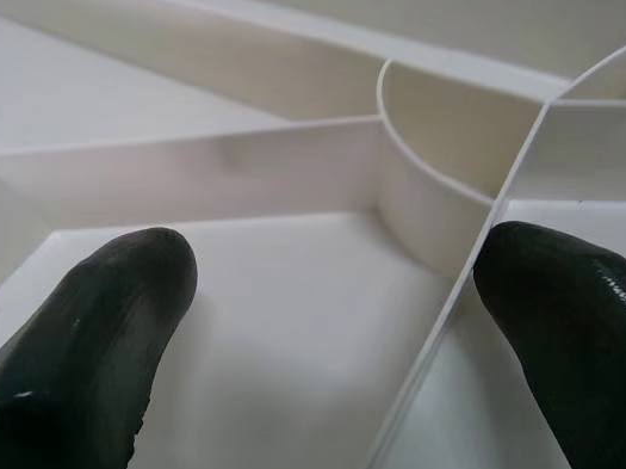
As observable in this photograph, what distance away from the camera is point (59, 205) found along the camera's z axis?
13.5cm

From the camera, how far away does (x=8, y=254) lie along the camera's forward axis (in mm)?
132

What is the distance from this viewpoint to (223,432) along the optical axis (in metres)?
0.100

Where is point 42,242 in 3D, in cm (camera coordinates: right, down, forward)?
(-7.9, 0.2, 13.8)

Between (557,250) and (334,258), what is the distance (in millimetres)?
58

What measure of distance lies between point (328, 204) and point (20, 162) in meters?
0.085

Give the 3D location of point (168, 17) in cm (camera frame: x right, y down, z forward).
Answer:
(-5.0, -7.6, 16.5)

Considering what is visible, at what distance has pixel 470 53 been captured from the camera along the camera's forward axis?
173 millimetres

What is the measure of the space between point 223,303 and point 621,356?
0.082 meters

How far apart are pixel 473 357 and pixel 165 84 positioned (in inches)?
5.63

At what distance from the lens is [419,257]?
0.121 metres

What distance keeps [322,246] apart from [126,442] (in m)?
0.070

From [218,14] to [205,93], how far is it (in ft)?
0.095

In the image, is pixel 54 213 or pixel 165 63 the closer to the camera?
pixel 54 213

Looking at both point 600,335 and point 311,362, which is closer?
point 600,335

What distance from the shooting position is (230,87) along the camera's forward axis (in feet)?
0.548

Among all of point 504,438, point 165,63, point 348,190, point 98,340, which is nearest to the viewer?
point 98,340

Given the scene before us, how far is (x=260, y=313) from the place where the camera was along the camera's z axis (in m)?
0.118

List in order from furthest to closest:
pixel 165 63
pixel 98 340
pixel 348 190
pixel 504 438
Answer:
1. pixel 165 63
2. pixel 348 190
3. pixel 504 438
4. pixel 98 340

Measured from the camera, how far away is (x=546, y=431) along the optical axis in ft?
0.300

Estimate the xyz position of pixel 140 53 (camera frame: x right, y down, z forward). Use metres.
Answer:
(-0.067, -0.070, 0.183)

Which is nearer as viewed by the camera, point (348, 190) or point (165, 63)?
point (348, 190)

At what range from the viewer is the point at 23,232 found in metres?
0.134
